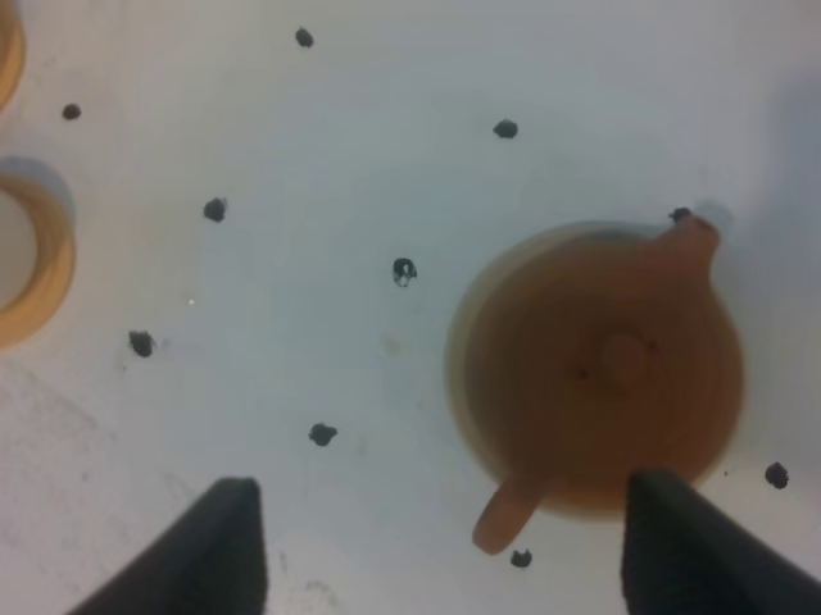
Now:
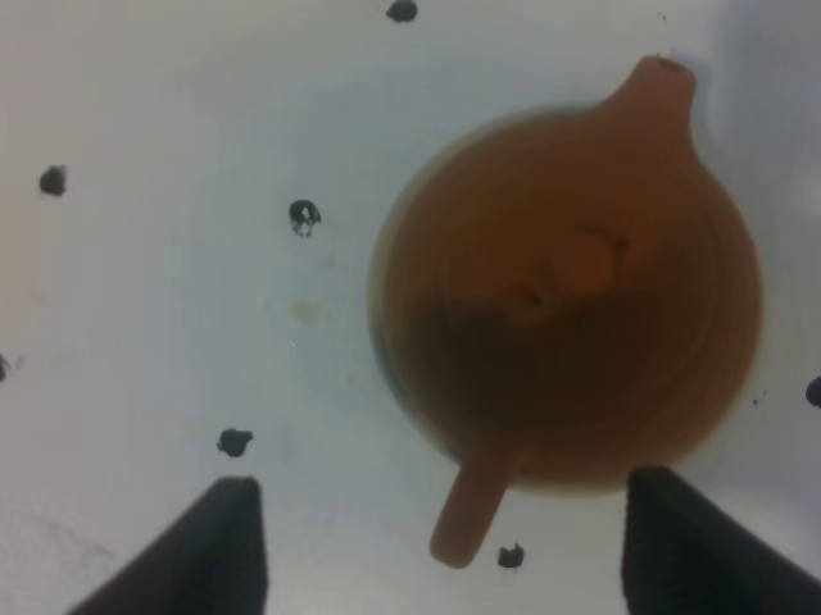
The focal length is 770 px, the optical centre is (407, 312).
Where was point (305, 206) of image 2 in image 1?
[406, 264]
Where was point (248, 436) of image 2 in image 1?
[333, 431]
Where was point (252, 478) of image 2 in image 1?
[331, 465]
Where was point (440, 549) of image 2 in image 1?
[479, 539]
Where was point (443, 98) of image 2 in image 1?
[526, 200]
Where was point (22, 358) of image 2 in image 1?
[167, 341]
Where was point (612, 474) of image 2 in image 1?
[615, 506]
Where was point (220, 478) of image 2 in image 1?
[307, 460]
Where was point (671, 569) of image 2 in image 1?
on the gripper
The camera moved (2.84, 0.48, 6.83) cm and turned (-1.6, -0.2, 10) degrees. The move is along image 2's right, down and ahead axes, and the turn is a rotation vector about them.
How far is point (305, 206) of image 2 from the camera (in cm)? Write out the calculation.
In image 1: (406, 264)
Lens distortion: small
Corrected for the turn = (406, 264) rotated by (1.6, 0.2, -10) degrees = (398, 243)
Shift in x = 398 − 305 = 93 px
Pixels from centre = 398 − 407 = -9 px
Depth = (focal length × move right − pixels from centre × move ahead) ÷ shift = (770 × 2.84 − (-9) × 6.83) ÷ 93 = (2186.8 − (-61.47)) ÷ 93 = 2248.27 ÷ 93 = 24.2 cm
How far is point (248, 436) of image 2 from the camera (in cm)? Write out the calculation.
In image 1: (333, 431)
Lens distortion: small
Corrected for the turn = (333, 431) rotated by (1.6, 0.2, -10) degrees = (356, 420)
Shift in x = 356 − 248 = 108 px
Pixels from centre = 356 − 407 = -51 px
Depth = (focal length × move right − pixels from centre × move ahead) ÷ shift = (770 × 2.84 − (-51) × 6.83) ÷ 108 = (2186.8 − (-348.33)) ÷ 108 = 2535.13 ÷ 108 = 23.5 cm
